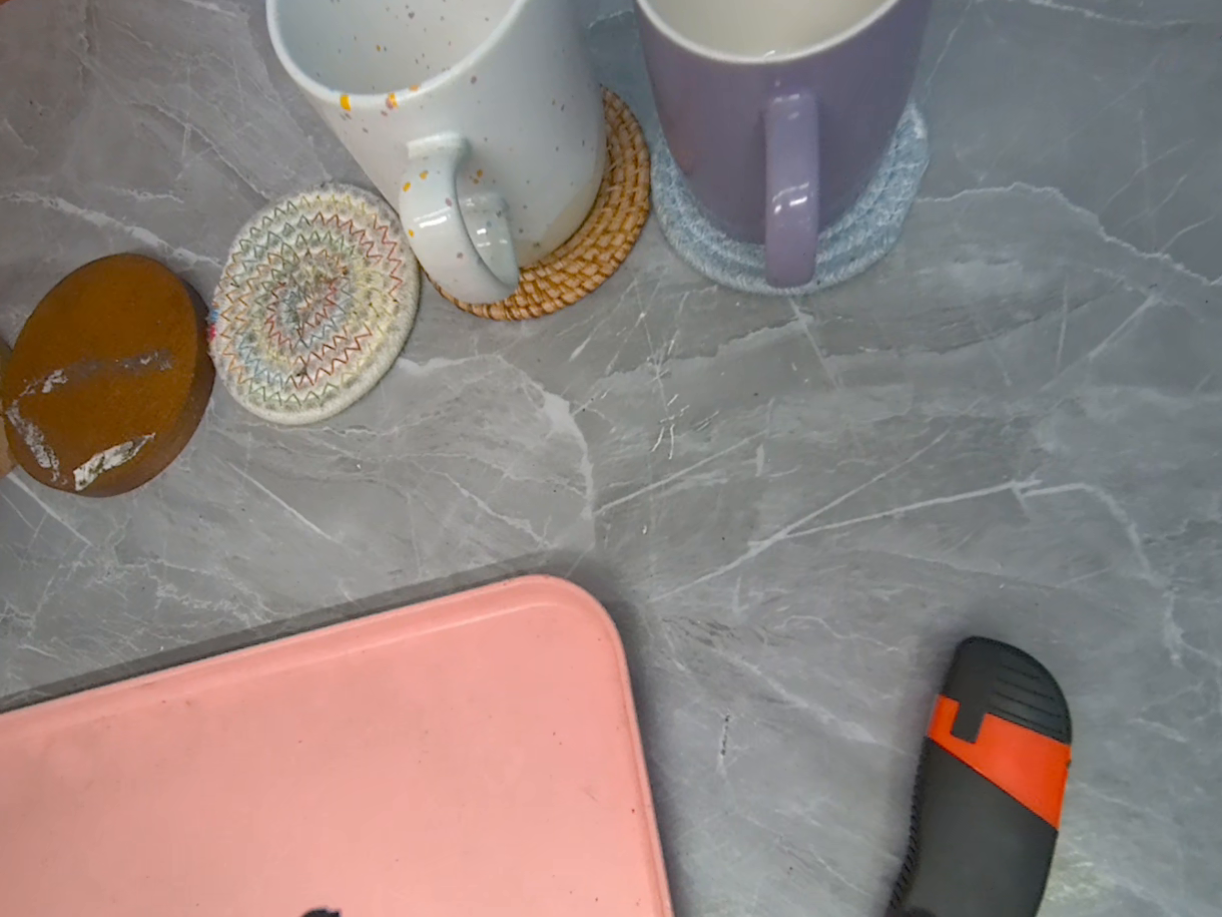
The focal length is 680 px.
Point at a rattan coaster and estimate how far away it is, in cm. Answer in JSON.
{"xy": [579, 267], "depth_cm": 27.4}
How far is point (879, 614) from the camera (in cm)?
23.3
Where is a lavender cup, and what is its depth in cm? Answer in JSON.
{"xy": [779, 58], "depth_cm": 17.3}
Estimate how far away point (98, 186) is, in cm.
34.9
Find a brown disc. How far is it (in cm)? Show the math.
Location: (104, 375)
Edge pixels: (53, 488), (166, 267)
Apparent size = √((166 − 53)² + (488 − 267)²) = 248 px
Actual size ≈ 10.8 cm
Distance = focal length × actual size ÷ apparent size = 680 × 10.8 ÷ 248 = 29.6 cm
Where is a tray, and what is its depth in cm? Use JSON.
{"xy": [64, 860], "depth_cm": 28.3}
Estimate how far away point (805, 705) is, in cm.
23.4
